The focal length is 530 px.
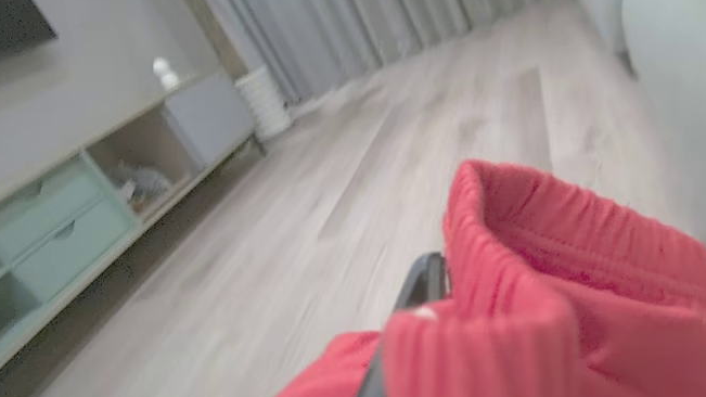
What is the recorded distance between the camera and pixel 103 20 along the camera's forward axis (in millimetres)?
2767

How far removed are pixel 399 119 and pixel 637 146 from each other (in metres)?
1.25

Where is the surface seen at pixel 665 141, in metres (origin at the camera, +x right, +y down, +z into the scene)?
(0.729, -0.138, 1.141)

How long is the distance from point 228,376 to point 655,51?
1114 mm

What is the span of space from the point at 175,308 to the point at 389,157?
0.85m

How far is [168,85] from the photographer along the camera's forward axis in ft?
9.02

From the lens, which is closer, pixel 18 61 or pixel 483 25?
pixel 18 61

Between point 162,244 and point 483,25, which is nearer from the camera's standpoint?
point 162,244

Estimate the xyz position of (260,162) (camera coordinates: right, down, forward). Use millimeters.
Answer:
(-451, -181, 2838)

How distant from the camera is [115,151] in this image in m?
2.54

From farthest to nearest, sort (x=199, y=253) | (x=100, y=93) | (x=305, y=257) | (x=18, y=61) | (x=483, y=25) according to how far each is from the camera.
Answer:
(x=483, y=25) → (x=100, y=93) → (x=18, y=61) → (x=199, y=253) → (x=305, y=257)

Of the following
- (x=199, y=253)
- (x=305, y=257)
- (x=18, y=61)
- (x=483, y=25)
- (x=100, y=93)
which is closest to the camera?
(x=305, y=257)

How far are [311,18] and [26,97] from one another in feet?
5.95

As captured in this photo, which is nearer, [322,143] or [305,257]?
[305,257]

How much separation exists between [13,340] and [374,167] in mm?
1175

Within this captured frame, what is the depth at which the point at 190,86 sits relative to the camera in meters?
2.56

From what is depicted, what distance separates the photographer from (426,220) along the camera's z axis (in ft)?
4.53

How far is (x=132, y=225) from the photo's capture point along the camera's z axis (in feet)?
6.79

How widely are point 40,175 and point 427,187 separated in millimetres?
1192

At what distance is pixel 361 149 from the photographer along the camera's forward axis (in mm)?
2199

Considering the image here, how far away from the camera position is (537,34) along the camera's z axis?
2468mm

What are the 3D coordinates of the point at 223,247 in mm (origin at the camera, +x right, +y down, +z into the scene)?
(-440, 176, 1965)

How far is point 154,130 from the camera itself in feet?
8.01
